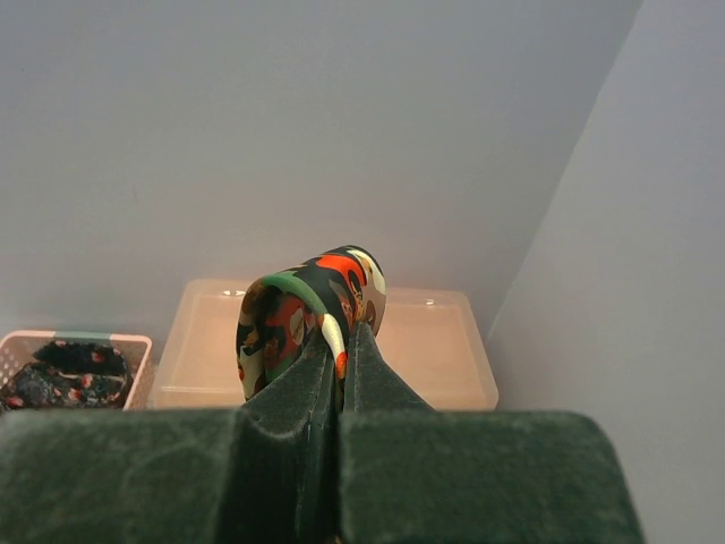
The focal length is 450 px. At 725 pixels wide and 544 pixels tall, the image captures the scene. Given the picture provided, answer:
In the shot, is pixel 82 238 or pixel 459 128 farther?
pixel 82 238

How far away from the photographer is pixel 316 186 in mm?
535

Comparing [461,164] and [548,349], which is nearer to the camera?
[461,164]

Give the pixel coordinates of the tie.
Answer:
[304,308]

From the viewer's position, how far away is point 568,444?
32 mm

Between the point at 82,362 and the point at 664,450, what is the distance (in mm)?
758

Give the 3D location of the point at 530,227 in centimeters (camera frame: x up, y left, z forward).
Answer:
(6.3, -22.2, 59.7)

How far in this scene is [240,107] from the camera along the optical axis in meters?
0.463

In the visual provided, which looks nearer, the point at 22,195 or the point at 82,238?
the point at 22,195

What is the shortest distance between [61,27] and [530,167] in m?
0.504

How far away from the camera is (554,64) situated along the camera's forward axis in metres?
0.452

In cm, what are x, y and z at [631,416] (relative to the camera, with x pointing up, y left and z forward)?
(-14.2, -26.5, 43.9)

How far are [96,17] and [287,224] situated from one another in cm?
28.1

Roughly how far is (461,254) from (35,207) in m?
0.541

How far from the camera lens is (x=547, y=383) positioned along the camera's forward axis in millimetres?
582

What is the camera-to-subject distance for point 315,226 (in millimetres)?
574

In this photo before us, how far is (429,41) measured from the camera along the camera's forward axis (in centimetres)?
43.1

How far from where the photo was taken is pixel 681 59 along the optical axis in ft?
1.239
